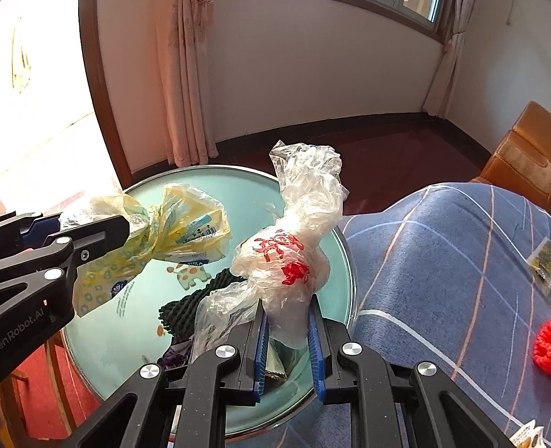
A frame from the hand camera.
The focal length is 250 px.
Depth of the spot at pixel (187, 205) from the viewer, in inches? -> 7.0
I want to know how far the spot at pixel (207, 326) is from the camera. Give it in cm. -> 11.2
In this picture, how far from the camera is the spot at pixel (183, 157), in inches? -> 37.0
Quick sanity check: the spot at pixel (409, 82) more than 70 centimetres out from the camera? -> yes
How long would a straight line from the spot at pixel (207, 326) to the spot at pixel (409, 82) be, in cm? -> 214.0
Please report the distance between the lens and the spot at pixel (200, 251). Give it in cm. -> 17.4
